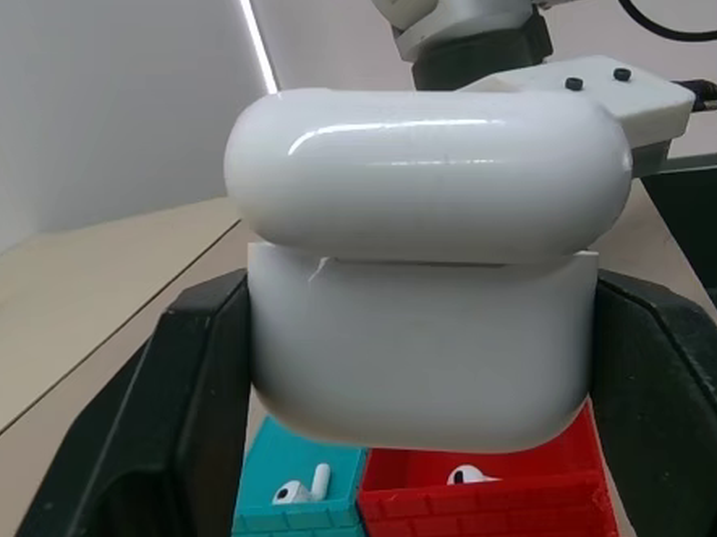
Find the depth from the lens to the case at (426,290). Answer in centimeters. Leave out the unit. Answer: 8.8
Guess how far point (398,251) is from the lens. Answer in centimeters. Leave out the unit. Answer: 8.3
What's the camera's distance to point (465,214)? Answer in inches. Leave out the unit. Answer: 3.1
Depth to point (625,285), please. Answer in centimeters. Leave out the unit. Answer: 9.0
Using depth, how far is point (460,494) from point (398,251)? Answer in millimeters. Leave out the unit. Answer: 126
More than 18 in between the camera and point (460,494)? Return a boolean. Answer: False
